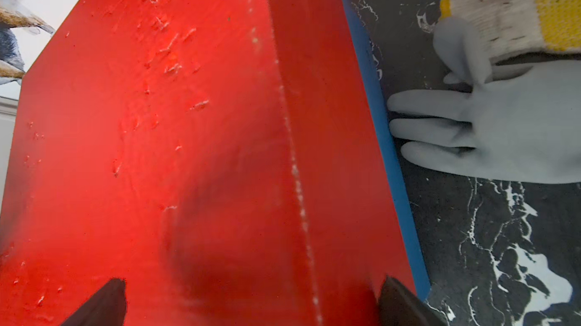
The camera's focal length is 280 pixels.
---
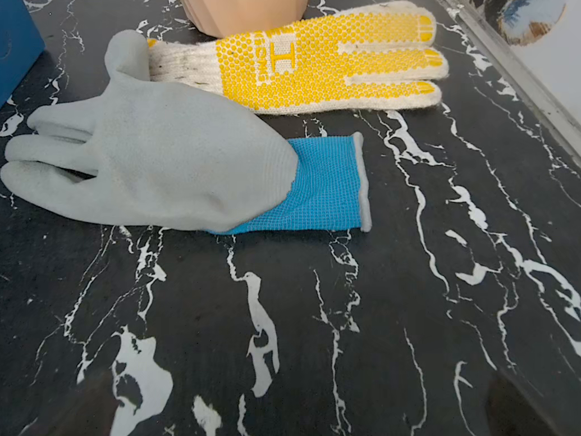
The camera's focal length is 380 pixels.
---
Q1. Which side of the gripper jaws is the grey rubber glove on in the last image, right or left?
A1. left

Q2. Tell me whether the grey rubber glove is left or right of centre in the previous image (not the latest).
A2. right

